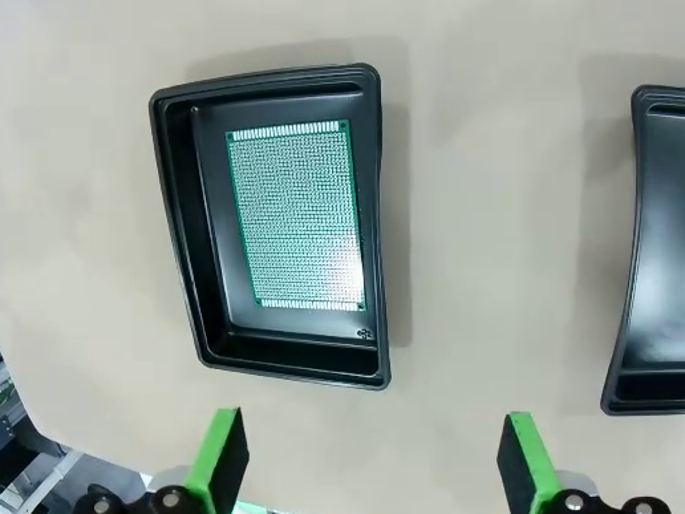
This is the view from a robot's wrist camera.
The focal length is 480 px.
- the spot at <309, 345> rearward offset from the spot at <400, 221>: 44 mm
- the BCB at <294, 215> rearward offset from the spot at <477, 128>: 48 mm
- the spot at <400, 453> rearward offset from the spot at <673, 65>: 144 mm
